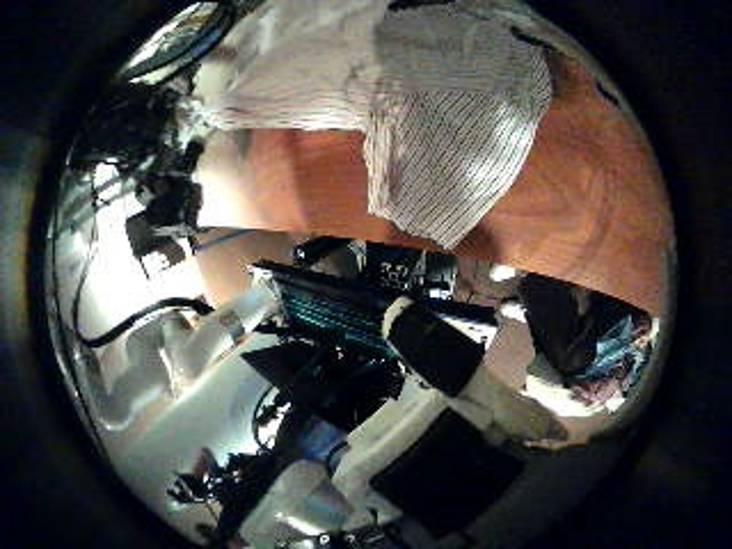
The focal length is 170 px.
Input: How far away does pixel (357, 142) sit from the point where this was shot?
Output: 146mm
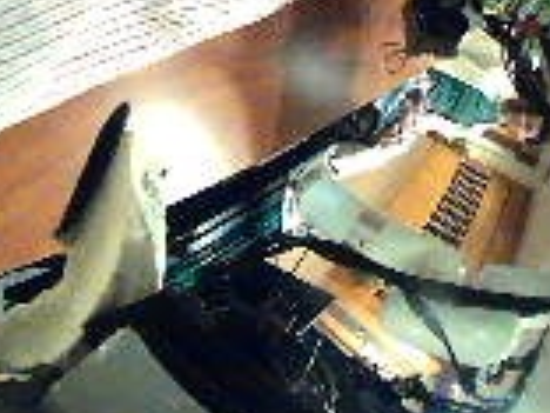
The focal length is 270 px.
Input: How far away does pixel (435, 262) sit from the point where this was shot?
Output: 389mm
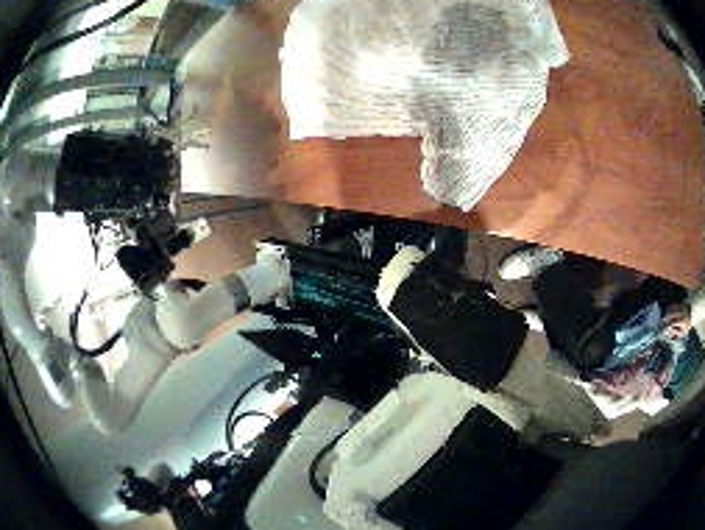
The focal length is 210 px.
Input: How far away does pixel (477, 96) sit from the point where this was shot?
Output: 187mm
